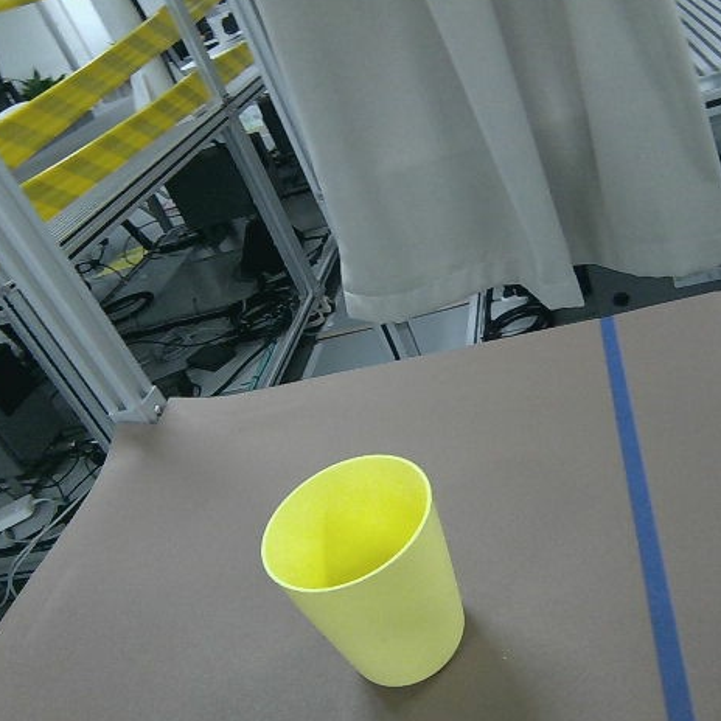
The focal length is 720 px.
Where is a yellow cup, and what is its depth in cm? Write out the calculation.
Pixel: (353, 544)
Edge pixels: (306, 481), (457, 645)
Size in the image = √((457 - 306)² + (645 - 481)²) = 223 px
Physical size ≈ 10.3 cm
Distance from the camera = focal length × physical size / size in the image = 720 × 10.3 / 223 = 33.3 cm
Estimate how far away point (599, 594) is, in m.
0.338
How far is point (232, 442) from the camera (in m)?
0.550
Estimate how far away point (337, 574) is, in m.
0.349
